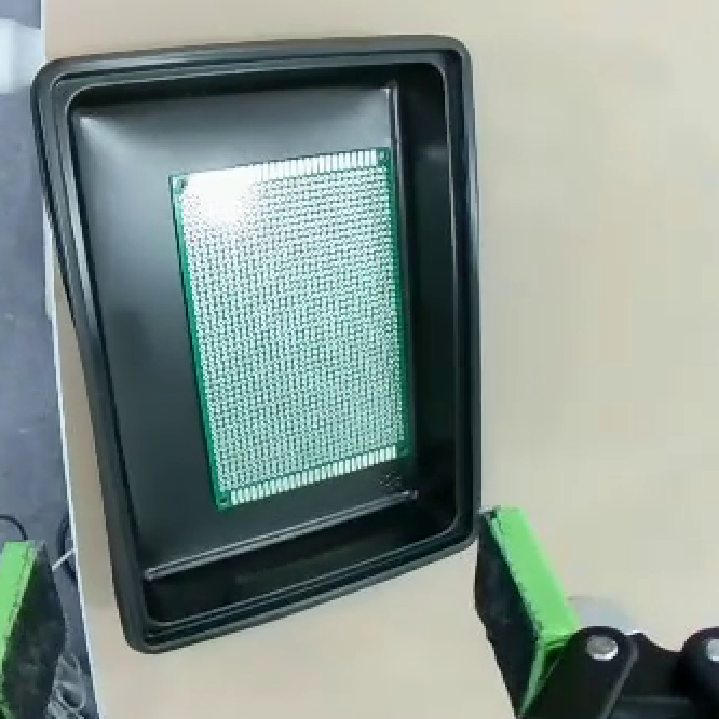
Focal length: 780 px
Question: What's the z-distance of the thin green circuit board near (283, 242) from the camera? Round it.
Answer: about 26 centimeters

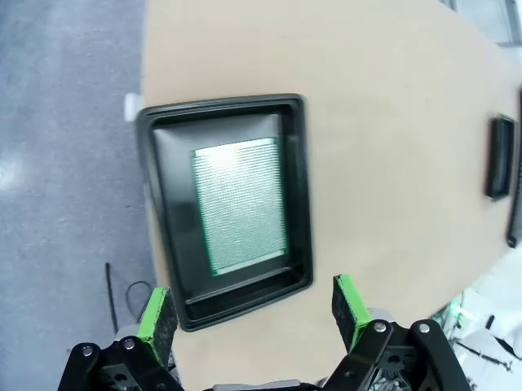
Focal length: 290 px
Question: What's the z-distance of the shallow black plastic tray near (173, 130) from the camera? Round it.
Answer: about 23 centimeters

